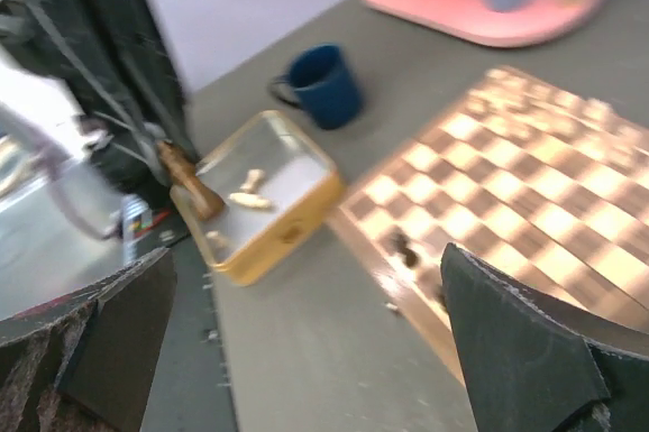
**Suppose the board located at column 579, row 224 and a cup placed at the exact middle of the image trade positions. Which way does the cup travel, left or right?**
Right

**In photo terms, if a rope tied to the board located at column 579, row 224 is pulled rightwards, does the board located at column 579, row 224 move away from the centre or toward the centre?**
Away from the centre

